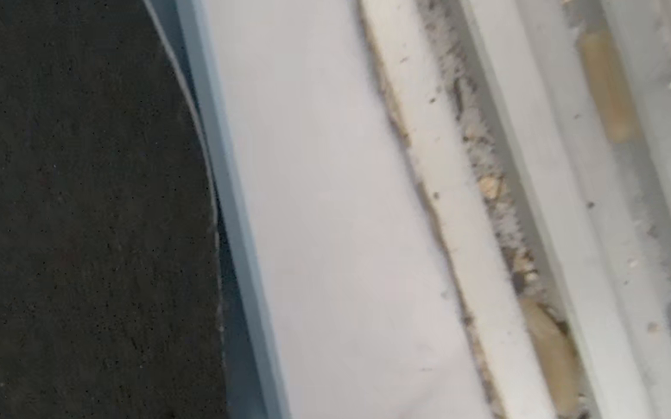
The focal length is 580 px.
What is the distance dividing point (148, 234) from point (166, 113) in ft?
0.065

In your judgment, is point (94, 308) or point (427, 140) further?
point (427, 140)

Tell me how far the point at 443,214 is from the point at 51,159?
7.6 centimetres

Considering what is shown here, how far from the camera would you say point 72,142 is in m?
0.099

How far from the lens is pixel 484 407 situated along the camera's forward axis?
0.386 ft

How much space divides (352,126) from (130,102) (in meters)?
0.043

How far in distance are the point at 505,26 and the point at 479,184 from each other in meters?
0.031

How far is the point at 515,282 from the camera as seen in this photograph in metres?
0.128

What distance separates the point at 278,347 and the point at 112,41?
0.061m

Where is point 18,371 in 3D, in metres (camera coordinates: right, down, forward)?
(-0.059, 0.027, 0.096)

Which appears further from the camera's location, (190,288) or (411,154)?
(411,154)

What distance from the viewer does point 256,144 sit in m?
0.119

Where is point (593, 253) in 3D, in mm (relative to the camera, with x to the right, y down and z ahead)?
(51, 10, 137)

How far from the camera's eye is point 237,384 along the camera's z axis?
111 millimetres

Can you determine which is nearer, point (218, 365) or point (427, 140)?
point (218, 365)

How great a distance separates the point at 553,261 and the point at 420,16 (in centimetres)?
5.3

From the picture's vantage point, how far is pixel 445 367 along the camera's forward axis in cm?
11.7

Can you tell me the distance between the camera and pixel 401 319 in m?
0.118

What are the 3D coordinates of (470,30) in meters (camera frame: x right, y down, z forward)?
(0.024, -0.031, 0.132)

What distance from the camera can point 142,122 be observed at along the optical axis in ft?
0.331

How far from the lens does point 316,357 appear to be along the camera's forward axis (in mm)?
116
